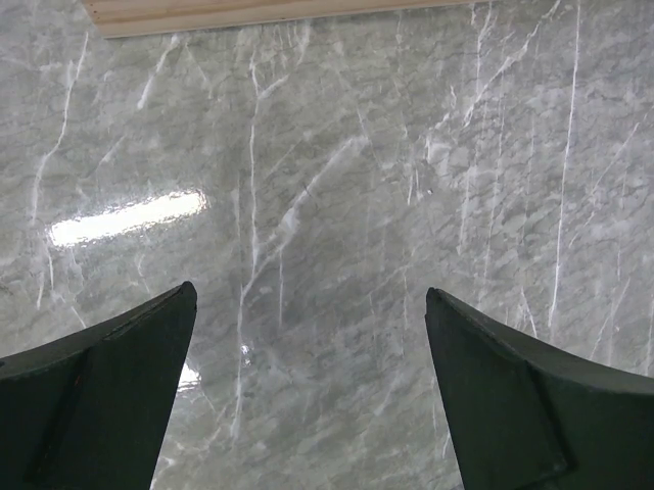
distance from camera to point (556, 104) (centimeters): 36.9
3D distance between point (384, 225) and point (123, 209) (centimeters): 19.4
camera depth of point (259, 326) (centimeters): 29.9
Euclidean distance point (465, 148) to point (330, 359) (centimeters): 21.1
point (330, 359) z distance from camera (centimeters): 31.5
